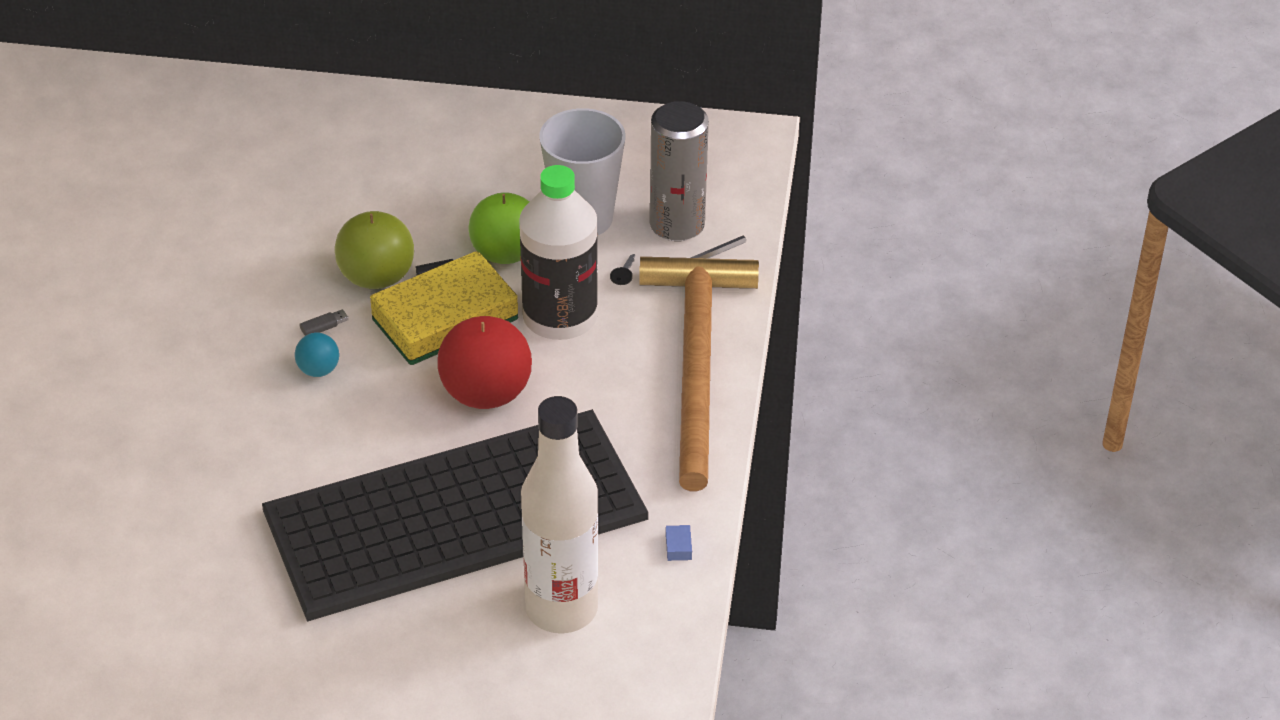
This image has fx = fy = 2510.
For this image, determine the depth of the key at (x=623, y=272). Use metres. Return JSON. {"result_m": 2.35}
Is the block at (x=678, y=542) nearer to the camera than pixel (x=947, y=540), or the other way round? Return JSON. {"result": "block at (x=678, y=542)"}
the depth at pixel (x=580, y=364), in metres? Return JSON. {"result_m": 2.26}
